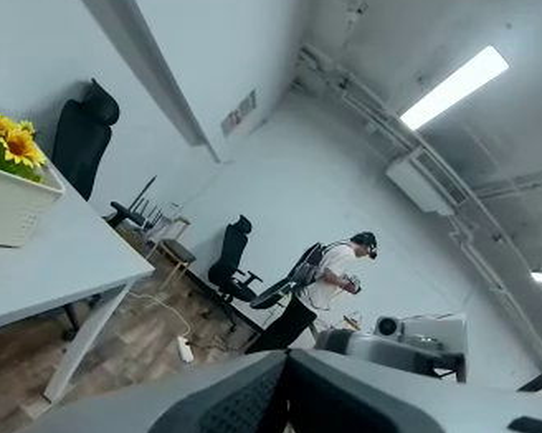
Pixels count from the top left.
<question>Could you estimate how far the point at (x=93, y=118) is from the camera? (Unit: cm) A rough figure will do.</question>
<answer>114 cm</answer>
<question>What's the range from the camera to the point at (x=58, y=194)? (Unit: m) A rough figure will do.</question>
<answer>0.38 m</answer>
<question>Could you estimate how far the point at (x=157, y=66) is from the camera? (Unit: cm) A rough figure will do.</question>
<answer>140 cm</answer>
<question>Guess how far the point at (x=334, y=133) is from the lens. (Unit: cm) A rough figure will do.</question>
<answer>320 cm</answer>
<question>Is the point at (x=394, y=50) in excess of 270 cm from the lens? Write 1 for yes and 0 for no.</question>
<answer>0</answer>
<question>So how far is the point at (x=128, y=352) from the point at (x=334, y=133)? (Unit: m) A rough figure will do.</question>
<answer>3.21 m</answer>
